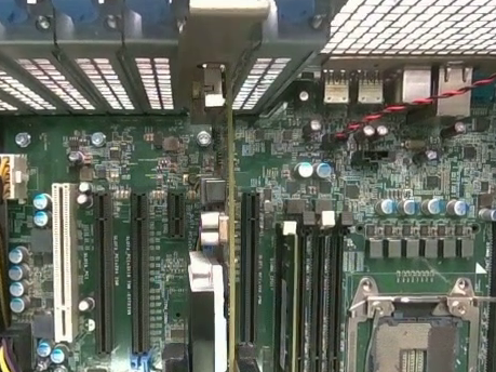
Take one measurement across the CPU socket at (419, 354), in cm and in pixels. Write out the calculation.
True size: about 7.7 cm
Opposite edges: (347, 354), (478, 355)
Size in pixels = sqrt((478 - 347)^2 + (355 - 354)^2) = 131 px
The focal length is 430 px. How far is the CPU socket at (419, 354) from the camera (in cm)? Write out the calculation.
Distance from the camera = focal length * true size / size in pixels = 430 * 7.7 / 131 = 25.3 cm
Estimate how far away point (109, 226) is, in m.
0.237
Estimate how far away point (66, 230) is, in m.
0.226
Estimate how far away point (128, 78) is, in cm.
16.5
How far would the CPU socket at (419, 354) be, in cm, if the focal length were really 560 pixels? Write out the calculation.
Distance from the camera = focal length * true size / size in pixels = 560 * 7.7 / 131 = 32.9 cm
